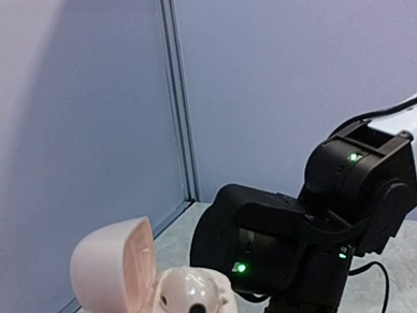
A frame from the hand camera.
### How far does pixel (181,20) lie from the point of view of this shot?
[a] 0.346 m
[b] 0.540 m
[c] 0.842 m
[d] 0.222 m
c

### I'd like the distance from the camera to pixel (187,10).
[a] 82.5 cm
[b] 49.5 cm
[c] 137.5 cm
a

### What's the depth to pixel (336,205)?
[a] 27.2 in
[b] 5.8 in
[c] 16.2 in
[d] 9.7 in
d

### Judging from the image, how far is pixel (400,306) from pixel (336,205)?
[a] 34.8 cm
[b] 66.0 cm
a

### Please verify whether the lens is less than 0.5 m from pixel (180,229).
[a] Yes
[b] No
b

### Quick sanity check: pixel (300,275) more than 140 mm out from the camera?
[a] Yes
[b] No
a

